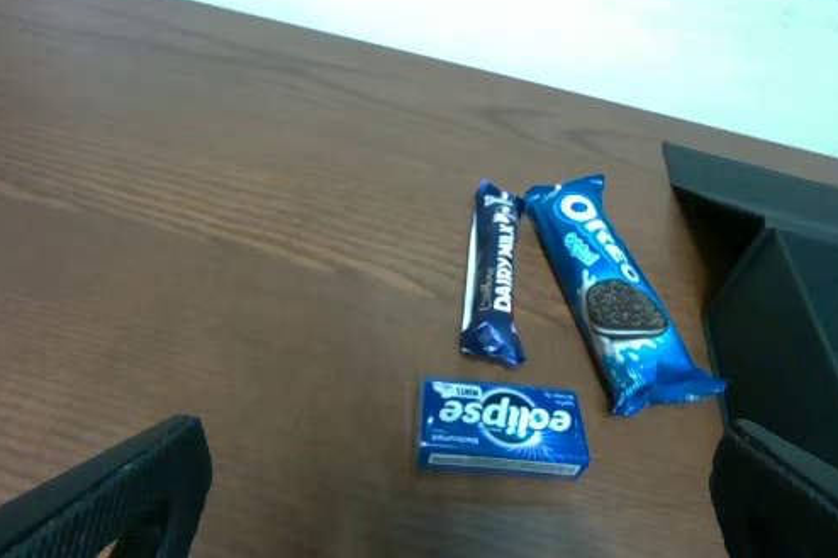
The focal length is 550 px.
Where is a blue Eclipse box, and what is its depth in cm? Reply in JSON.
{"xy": [496, 428], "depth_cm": 24.4}
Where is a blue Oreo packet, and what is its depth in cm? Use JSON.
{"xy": [628, 329], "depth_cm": 28.5}
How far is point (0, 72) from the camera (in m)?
0.42
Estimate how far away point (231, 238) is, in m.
0.33
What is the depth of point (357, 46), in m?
0.58
